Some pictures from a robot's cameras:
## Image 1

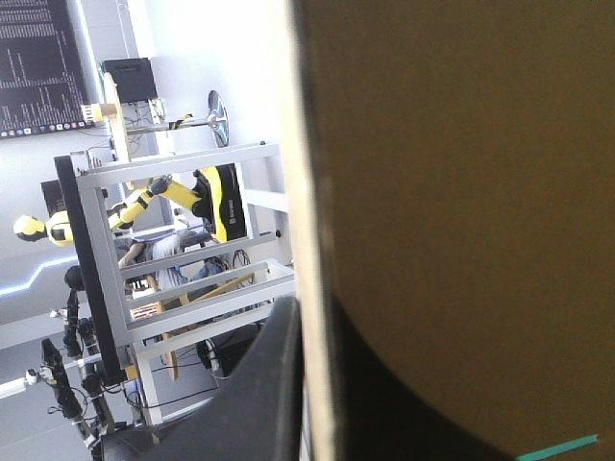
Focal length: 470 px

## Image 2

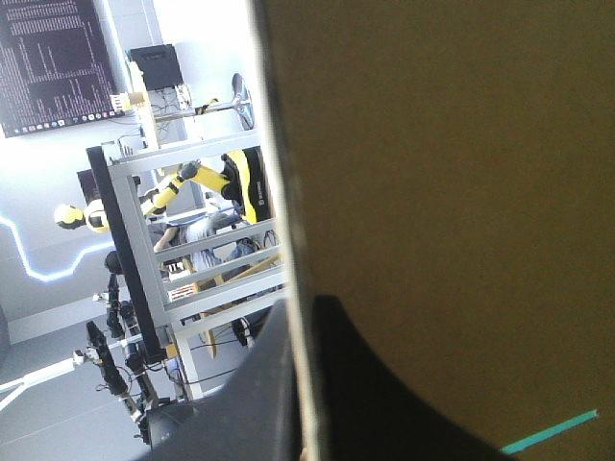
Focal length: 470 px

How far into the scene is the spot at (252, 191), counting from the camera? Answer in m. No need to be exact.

3.6 m

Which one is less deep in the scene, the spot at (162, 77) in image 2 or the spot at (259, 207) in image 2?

the spot at (259, 207) in image 2

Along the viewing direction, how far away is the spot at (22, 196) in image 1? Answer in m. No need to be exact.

5.3 m

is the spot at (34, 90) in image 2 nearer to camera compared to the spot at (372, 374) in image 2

nope

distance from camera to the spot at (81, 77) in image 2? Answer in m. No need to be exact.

5.7 m

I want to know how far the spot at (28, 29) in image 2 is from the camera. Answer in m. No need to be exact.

5.4 m

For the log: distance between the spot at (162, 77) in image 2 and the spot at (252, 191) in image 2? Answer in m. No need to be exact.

2.6 m

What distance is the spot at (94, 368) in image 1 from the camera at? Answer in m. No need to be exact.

1.9 m

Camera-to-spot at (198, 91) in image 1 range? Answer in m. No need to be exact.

4.1 m

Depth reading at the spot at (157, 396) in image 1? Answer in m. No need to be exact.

2.1 m

